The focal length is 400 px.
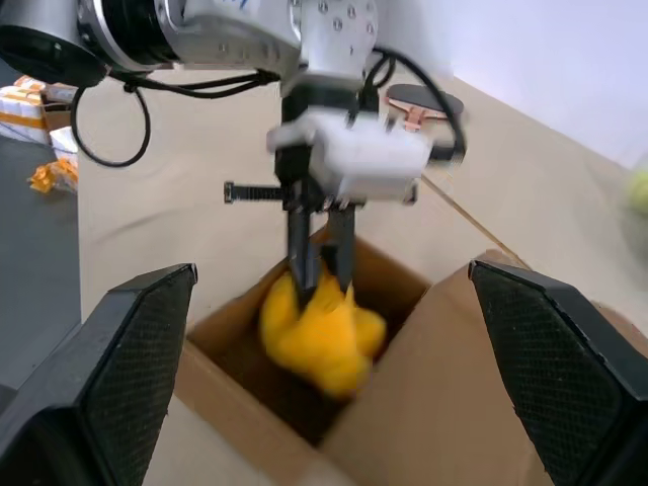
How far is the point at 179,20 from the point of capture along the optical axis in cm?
22.4

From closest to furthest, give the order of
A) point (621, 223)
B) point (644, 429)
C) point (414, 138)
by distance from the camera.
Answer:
point (644, 429)
point (414, 138)
point (621, 223)

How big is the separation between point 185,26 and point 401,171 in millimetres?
155

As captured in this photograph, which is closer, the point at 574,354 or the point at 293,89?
the point at 574,354

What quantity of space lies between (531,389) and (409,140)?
0.116 metres

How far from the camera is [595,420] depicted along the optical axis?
0.196ft

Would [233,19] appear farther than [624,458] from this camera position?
Yes

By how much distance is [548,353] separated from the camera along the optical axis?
7.0 cm

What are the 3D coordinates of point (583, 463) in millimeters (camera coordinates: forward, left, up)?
(62, -42, -35)

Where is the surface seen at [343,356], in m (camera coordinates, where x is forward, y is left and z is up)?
(0.222, -0.015, -0.064)

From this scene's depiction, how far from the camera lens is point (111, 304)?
0.070m

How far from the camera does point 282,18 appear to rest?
0.217m

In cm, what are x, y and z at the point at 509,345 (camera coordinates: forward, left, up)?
(8.4, -4.1, -2.2)

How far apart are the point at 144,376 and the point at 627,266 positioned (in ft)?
1.601

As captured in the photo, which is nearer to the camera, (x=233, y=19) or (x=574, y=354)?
(x=574, y=354)

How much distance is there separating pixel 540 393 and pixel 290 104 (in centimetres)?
20.4

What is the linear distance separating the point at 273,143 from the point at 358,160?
82mm

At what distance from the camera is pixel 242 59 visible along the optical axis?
0.243 meters

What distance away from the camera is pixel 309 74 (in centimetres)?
22.2

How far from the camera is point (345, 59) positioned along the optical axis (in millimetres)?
223

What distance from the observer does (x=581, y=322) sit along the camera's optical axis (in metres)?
0.066

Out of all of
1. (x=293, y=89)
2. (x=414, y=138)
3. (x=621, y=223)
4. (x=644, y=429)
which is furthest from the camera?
(x=621, y=223)

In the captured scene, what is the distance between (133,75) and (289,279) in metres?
0.194
